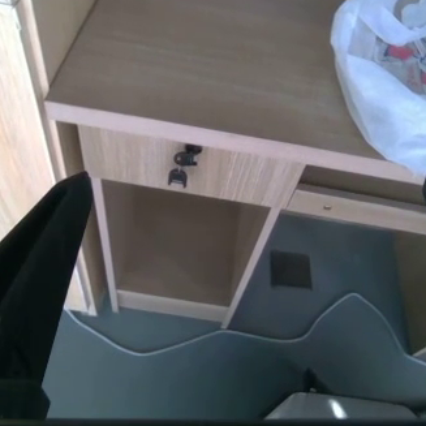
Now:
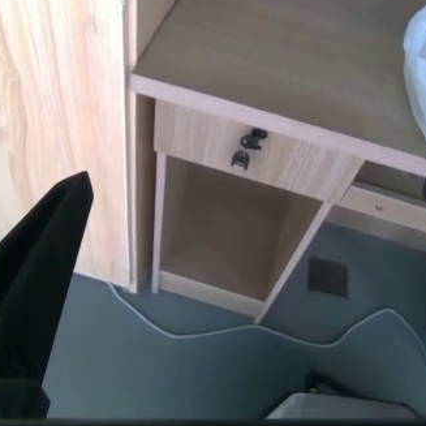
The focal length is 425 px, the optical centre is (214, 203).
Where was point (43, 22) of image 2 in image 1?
out of view
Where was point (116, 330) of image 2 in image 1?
[79, 357]
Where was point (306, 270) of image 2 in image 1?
[268, 266]
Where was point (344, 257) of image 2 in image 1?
[304, 247]
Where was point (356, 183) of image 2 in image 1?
[300, 186]
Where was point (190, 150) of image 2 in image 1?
[124, 172]
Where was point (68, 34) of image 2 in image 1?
out of view
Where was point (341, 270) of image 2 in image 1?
[303, 260]
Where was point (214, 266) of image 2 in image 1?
[173, 277]
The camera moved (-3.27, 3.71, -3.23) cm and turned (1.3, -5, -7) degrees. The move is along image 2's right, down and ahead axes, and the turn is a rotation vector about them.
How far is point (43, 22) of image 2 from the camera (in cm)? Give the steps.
Same point in image 1: out of view, so can't triangulate
Depth ≈ 50.6 cm
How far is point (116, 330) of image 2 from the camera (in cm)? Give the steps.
Same point in image 1: (79, 357)
Lens distortion: small
Without the rotation = (79, 357) rotated by (-1.3, 5, 7) degrees = (100, 349)
Disparity in y = 349 - 330 = 19 px
Pixels from centre = 349 - 203 = 146 px
Depth = (focal length × move down - pixels from centre × move ahead) / disparity = (425 × 3.71 - 146 × (-3.23)) / 19 = (1576.75 - (-471.58)) / 19 = 2048.33 / 19 = 107.8 cm
